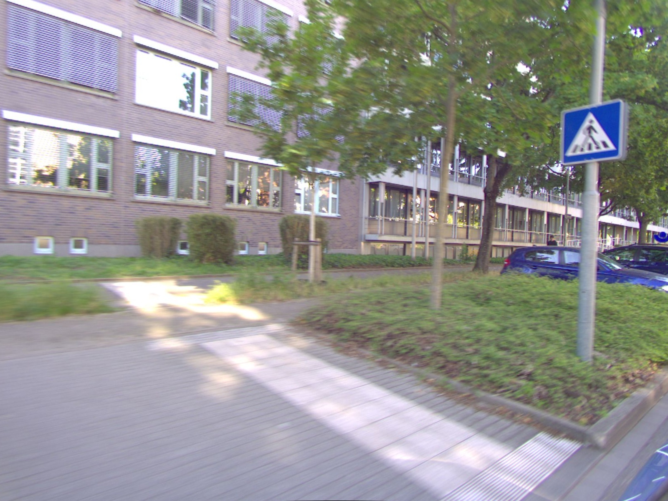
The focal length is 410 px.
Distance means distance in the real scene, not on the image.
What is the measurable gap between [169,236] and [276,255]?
4.55m

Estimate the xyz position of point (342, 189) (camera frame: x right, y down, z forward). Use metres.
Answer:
(0.46, -3.24, 22.66)

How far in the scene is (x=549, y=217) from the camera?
38.4 meters

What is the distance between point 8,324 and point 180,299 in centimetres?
283

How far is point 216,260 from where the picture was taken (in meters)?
12.8

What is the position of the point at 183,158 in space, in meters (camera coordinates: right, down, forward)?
(-6.22, -3.64, 17.12)

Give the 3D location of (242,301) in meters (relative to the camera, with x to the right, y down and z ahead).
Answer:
(-1.76, 0.94, 8.00)

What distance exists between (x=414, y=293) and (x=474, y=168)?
1087 inches

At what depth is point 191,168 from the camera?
17.4 m

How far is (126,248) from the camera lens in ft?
51.4

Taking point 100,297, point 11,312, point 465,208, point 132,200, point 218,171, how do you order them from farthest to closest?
point 465,208 → point 218,171 → point 132,200 → point 100,297 → point 11,312

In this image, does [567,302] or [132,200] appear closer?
[567,302]

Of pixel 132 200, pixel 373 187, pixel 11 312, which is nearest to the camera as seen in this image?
pixel 11 312

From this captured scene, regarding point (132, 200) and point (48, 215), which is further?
point (132, 200)

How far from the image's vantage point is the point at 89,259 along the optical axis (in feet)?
41.2

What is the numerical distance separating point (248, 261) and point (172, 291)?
17.5 ft

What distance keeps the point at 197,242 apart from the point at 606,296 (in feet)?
34.0

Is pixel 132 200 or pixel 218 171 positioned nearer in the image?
pixel 132 200

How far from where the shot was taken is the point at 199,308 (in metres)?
7.17

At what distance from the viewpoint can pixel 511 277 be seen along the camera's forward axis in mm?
9605

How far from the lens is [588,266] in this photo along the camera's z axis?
396 inches

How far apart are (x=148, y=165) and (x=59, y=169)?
2.95m

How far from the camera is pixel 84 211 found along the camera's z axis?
14.7m
